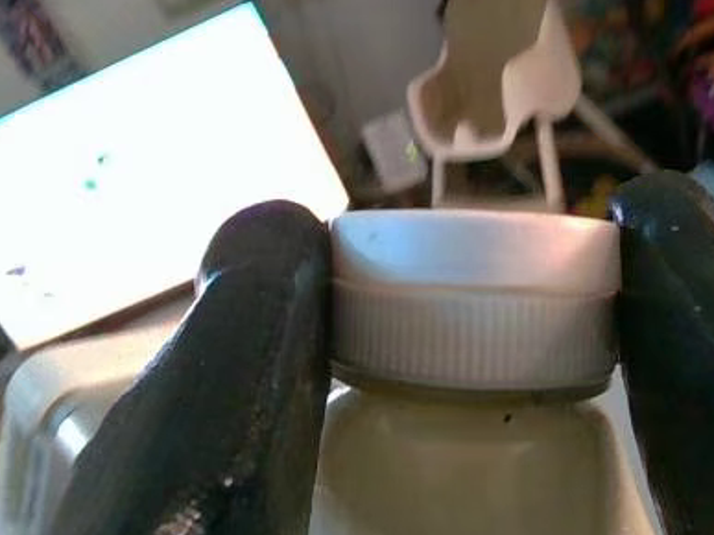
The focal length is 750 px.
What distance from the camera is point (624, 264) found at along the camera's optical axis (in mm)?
89

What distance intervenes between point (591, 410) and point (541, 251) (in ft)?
0.069

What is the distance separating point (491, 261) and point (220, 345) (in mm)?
32

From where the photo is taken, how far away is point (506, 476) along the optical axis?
0.085 m

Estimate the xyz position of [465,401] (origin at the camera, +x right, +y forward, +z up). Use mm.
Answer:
(13, 87, -15)

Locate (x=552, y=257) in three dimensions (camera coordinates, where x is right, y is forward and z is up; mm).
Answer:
(22, 84, 1)

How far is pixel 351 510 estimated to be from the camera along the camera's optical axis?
93mm

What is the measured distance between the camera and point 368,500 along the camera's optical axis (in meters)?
0.091

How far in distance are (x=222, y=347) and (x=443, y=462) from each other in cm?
3.1

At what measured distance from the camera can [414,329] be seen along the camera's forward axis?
3.40 inches

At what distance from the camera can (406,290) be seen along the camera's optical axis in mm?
86

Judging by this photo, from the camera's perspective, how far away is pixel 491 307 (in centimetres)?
8.5

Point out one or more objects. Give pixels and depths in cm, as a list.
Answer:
- ribbed white cap (473, 286): 8.5 cm

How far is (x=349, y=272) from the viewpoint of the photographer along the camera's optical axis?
0.290 ft

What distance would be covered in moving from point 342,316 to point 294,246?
1.1 cm
